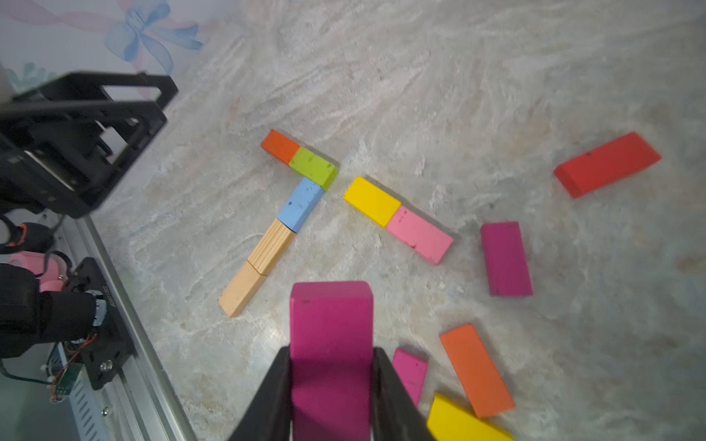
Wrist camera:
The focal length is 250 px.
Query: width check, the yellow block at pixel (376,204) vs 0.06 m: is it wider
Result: no
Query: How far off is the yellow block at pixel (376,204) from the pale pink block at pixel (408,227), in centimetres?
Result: approximately 4.2 cm
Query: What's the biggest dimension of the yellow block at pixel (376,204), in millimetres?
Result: approximately 61 mm
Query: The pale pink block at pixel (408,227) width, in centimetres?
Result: approximately 2.9 cm
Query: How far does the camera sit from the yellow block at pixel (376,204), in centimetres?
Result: approximately 27.3 cm
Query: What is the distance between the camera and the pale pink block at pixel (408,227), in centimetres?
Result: approximately 25.4 cm
